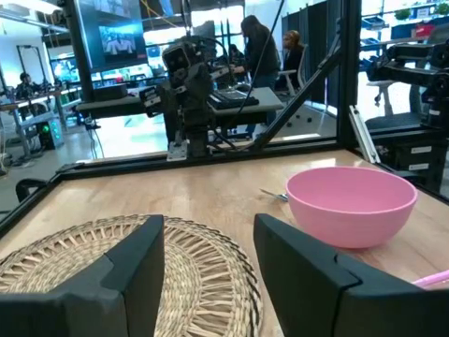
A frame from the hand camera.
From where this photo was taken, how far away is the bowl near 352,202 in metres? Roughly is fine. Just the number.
0.45

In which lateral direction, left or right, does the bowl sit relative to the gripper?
right

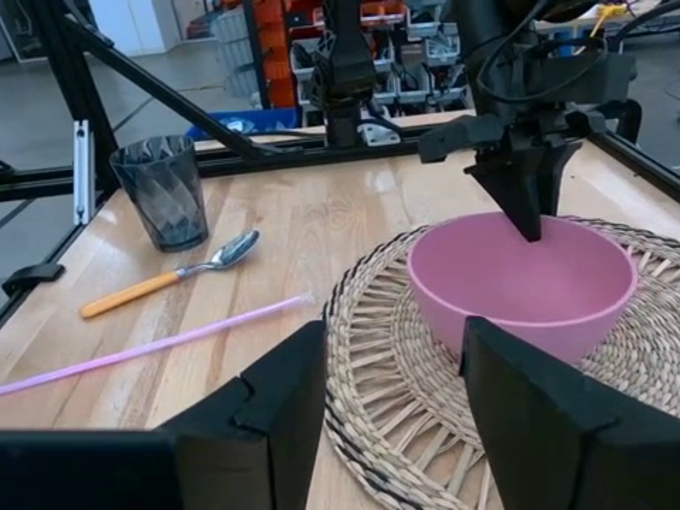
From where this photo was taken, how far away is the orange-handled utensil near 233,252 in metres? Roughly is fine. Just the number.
0.49

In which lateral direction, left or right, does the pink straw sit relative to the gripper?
left

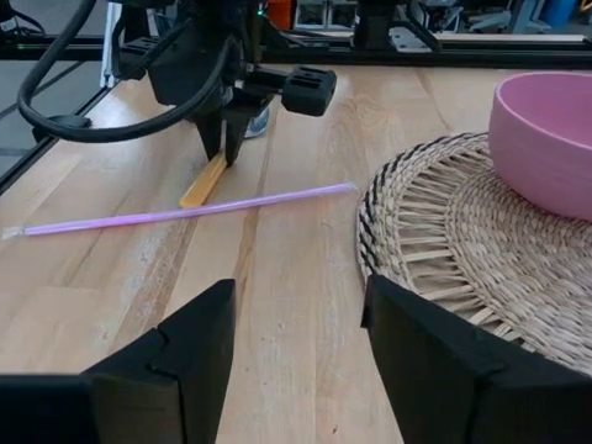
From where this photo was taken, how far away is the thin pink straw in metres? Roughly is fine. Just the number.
0.32

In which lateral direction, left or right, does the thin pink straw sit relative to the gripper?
left

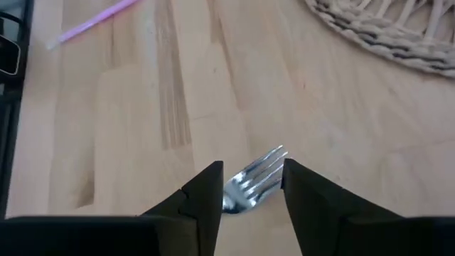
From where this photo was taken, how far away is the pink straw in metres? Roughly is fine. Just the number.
0.26

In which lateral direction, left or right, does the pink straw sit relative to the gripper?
left

